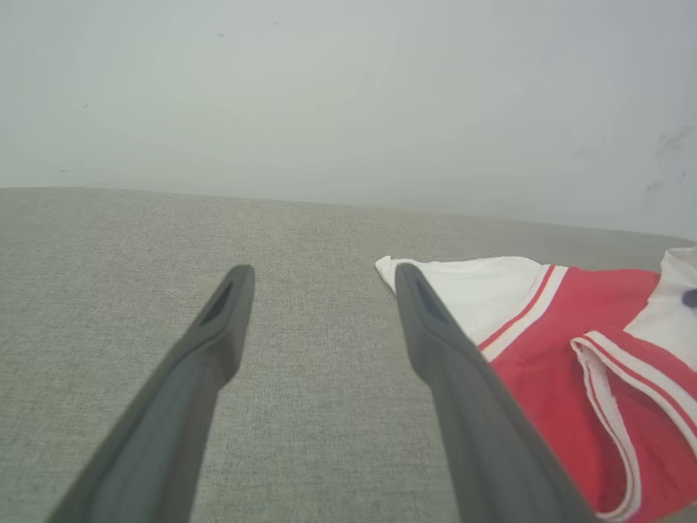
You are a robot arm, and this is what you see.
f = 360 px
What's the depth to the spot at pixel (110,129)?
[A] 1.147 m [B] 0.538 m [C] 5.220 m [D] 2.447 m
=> [B] 0.538 m
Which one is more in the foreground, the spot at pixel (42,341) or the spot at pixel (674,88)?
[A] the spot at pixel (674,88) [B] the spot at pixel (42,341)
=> [B] the spot at pixel (42,341)
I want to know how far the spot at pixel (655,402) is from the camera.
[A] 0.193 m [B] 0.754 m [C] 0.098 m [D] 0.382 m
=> [A] 0.193 m
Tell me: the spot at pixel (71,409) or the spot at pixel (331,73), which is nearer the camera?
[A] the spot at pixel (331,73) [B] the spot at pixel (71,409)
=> [B] the spot at pixel (71,409)
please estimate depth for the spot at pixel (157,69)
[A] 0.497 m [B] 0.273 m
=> [A] 0.497 m
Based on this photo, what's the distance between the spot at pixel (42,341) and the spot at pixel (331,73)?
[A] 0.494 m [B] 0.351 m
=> [A] 0.494 m
